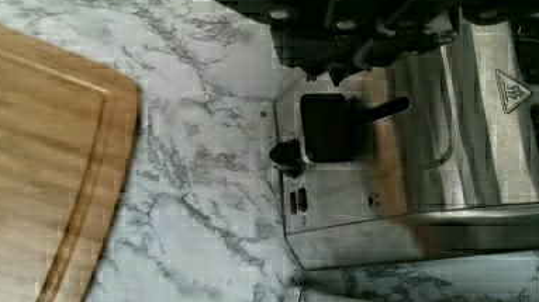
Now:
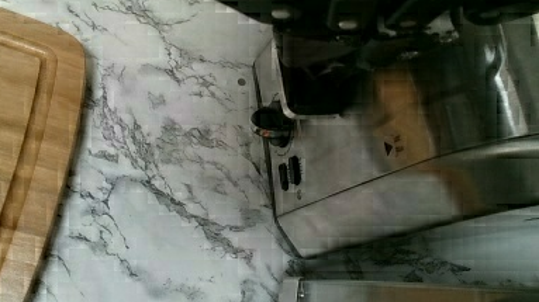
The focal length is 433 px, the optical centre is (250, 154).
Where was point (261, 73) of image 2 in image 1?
[280, 109]
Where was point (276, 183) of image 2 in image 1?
[287, 206]
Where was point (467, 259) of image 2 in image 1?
[449, 276]
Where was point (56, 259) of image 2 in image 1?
[108, 259]
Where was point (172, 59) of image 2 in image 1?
[206, 94]
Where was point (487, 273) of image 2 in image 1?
[467, 289]
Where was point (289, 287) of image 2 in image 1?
[292, 295]
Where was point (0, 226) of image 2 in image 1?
[68, 233]
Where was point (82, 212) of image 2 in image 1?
[129, 222]
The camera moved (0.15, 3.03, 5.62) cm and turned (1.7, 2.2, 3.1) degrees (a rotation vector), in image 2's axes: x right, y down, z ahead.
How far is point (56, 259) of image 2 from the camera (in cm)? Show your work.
Same point in image 1: (108, 259)
Lens distortion: small
Without the rotation = (108, 259) rotated by (-1.7, -2.2, -3.1) degrees = (95, 282)
Parallax in x = 95 − 56 = 39 px
Pixels from centre = 95 − 250 = -155 px
Depth = (focal length × move right − pixels from centre × move ahead) ÷ parallax = (433 × 0.15 − (-155) × 5.62) ÷ 39 = (64.95 − (-871.1)) ÷ 39 = 936.05 ÷ 39 = 24.0 cm
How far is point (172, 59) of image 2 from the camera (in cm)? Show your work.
Same point in image 1: (206, 94)
Lens distortion: small
Without the rotation = (206, 94) rotated by (-1.7, -2.2, -3.1) degrees = (186, 110)
Parallax in y = 110 − 59 = 51 px
Pixels from centre = 110 − 154 = -44 px
Depth = (focal length × move down − pixels from centre × move ahead) ÷ parallax = (433 × 3.03 − (-44) × 5.62) ÷ 51 = (1311.99 − (-247.28)) ÷ 51 = 1559.27 ÷ 51 = 30.6 cm
